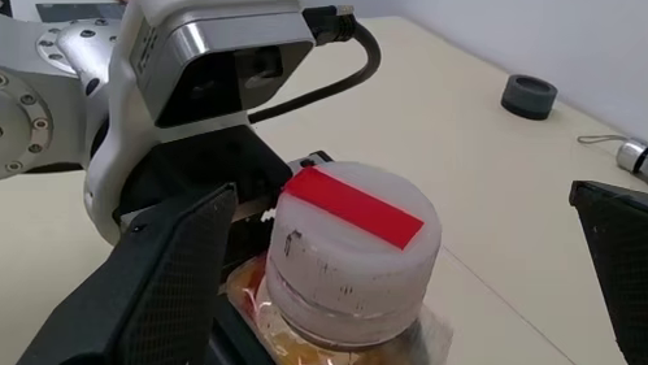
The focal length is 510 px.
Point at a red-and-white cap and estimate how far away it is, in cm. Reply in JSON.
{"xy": [348, 247], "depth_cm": 10.5}
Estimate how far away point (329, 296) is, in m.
0.107
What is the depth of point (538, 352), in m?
0.318
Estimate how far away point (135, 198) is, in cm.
16.8
